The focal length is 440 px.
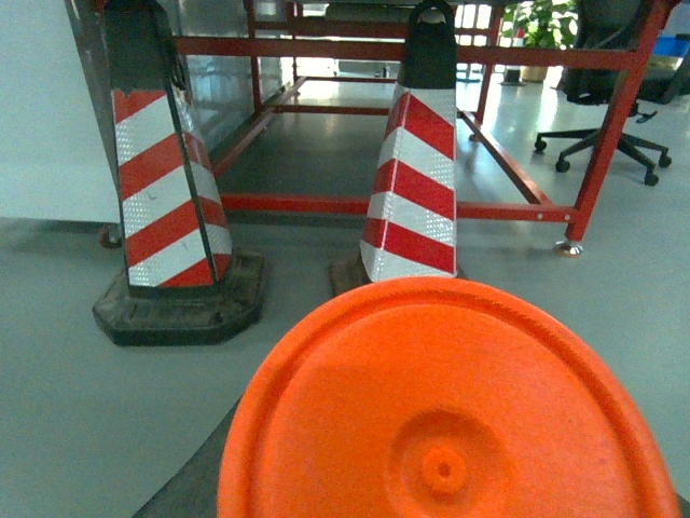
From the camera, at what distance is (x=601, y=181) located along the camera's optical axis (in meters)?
1.212

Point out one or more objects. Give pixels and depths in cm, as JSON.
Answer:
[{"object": "orange disc", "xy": [442, 422], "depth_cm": 7.6}]

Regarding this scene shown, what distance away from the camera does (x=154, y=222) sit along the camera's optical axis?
0.888 meters

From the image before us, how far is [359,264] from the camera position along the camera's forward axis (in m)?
1.191

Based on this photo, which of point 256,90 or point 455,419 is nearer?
point 455,419

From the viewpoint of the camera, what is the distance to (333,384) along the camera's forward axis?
0.080 m

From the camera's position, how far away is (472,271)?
1238 millimetres

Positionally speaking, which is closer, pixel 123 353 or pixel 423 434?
pixel 423 434

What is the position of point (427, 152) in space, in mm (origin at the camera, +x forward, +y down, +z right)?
(881, -239, 154)

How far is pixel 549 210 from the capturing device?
126.9 centimetres

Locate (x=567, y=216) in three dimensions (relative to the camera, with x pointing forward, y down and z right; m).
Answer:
(1.276, -0.159, 0.640)

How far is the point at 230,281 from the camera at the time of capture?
1038mm

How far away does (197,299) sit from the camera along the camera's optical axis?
96.6 cm

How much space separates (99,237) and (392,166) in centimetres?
96.9

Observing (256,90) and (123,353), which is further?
(256,90)

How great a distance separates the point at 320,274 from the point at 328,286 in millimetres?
68

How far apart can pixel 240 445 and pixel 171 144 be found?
865 mm

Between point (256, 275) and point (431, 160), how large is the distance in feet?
1.664
